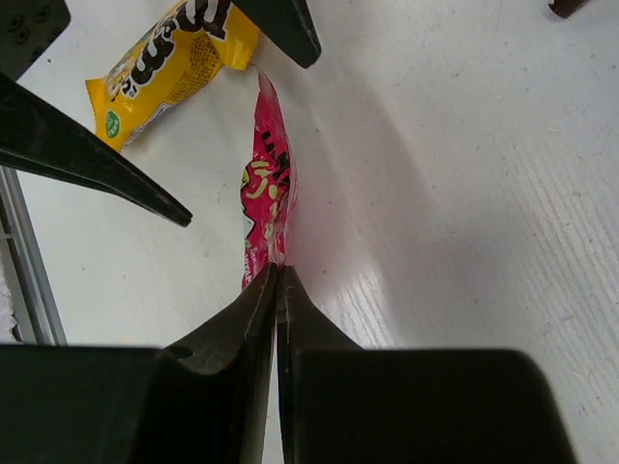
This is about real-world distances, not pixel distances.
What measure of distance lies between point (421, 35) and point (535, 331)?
0.140 metres

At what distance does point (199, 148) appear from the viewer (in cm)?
24.7

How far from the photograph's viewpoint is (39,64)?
0.988 feet

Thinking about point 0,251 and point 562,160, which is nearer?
point 562,160

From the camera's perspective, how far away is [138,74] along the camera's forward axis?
0.221 m

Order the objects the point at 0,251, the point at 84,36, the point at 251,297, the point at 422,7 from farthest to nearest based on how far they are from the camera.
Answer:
the point at 0,251
the point at 84,36
the point at 422,7
the point at 251,297

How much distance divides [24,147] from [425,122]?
15.9 cm

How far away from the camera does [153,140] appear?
26.0cm

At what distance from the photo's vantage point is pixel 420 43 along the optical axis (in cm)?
19.9

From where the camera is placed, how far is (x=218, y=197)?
24.2cm

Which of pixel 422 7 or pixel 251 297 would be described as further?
pixel 422 7

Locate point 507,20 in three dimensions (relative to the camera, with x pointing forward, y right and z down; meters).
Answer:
(0.184, 0.085, -0.091)

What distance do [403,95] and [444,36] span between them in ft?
0.101

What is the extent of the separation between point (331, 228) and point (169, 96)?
11.5 cm

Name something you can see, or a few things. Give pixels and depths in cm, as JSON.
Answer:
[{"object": "pink candy packet", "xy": [268, 195], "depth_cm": 17.6}]

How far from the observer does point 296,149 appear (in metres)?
0.223

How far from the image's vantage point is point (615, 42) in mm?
170

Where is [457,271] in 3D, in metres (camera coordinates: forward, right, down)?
(0.193, 0.066, 0.018)
